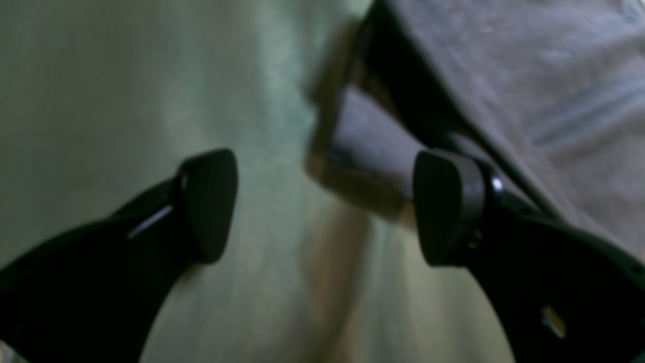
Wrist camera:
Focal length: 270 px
<question>Does point [108, 182] lie beyond 200 mm of the camera? (yes/no)</question>
<answer>No</answer>
<question>Along the viewing direction, how far away is the shirt at [504, 75] (mm)?</question>
<answer>165</answer>
<question>the depth at point [228, 39] (mm)?</question>
<answer>129</answer>
<question>Depth estimate for point [337, 235], please. (in mm)</question>
<answer>141</answer>
<question>So how far away from us is point [532, 56] in this picture (mm)?</question>
<answer>165</answer>
<question>Which is nearer to us in this shot, point [98, 156] or point [316, 336]?</question>
<answer>point [98, 156]</answer>
<question>How much distance separates the camera from point [538, 102] (mm)?</question>
<answer>170</answer>
